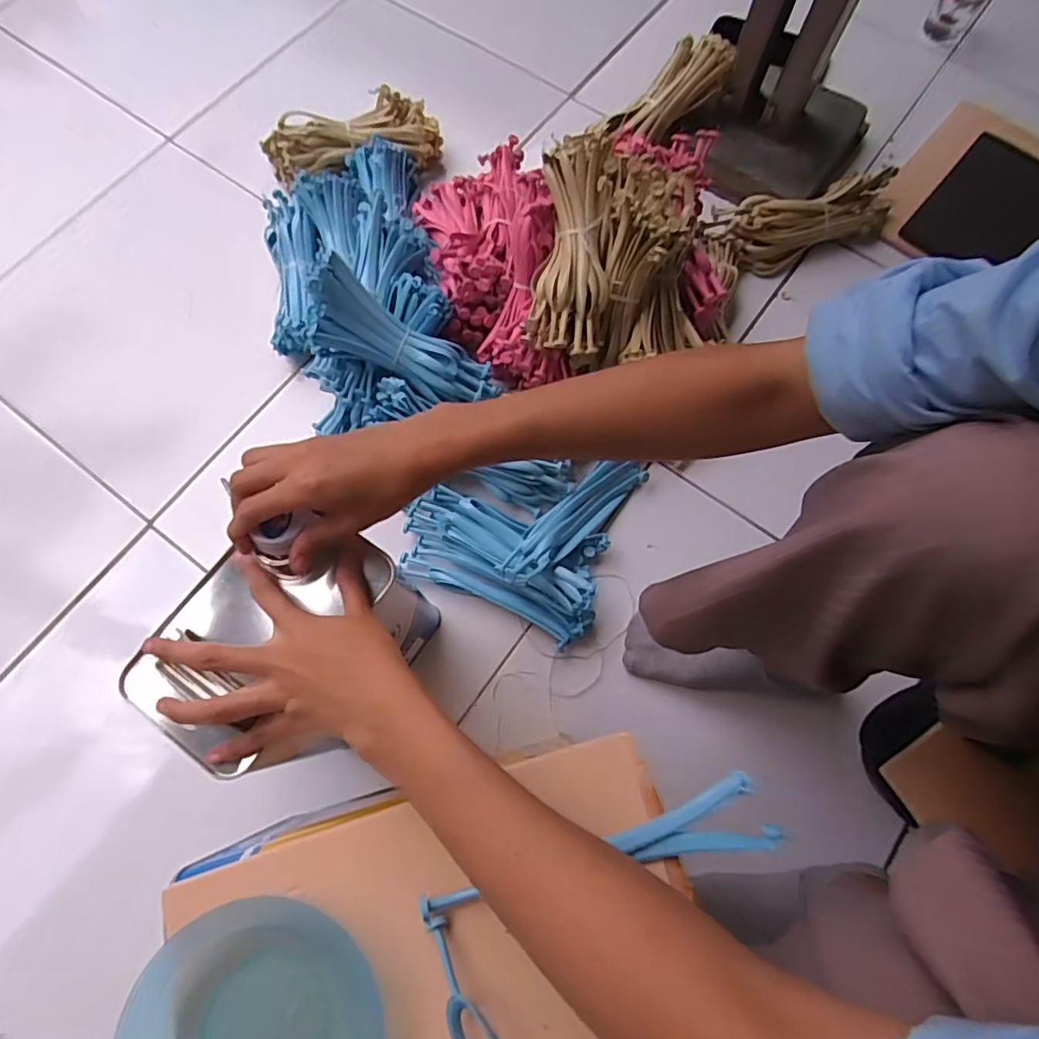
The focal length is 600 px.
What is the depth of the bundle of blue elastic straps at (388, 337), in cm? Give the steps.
Edge pixels: (319, 265), (496, 395)
Real size ≈ 23.0 cm
Size in the image = √((496 - 319)² + (395 - 265)²) = 220 px
Depth = focal length · real size / size in the image = 600 · 23.0 / 220 = 62.7 cm
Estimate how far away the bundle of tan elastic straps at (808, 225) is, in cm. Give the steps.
Edge pixels: (708, 242), (897, 168)
Real size ≈ 25.2 cm
Size in the image = √((897 - 708)² + (242 - 168)²) = 203 px
Depth = focal length · real size / size in the image = 600 · 25.2 / 203 = 74.5 cm
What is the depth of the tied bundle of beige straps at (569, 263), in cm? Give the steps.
Edge pixels: (601, 122), (579, 369)
Real size ≈ 24.4 cm
Size in the image = √((601 - 579)² + (369 - 122)²) = 248 px
Depth = focal length · real size / size in the image = 600 · 24.4 / 248 = 59.0 cm
